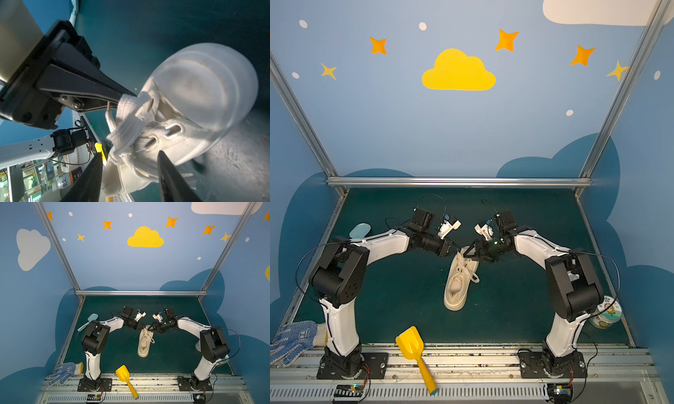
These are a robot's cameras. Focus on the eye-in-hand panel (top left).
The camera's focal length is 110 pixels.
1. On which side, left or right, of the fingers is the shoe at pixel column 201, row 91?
Right
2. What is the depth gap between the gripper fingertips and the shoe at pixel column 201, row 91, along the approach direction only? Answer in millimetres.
~16 mm
